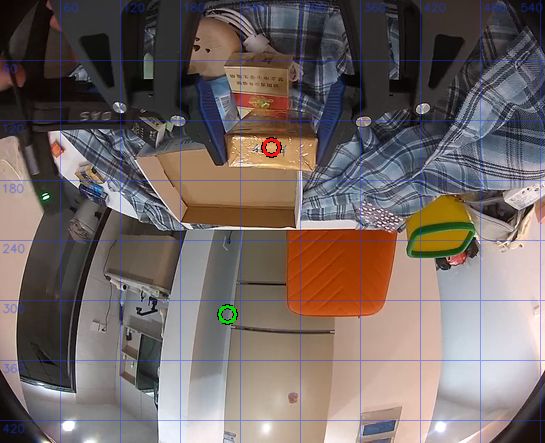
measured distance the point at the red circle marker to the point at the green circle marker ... 159 cm.
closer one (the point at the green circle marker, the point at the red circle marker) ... The point at the red circle marker.
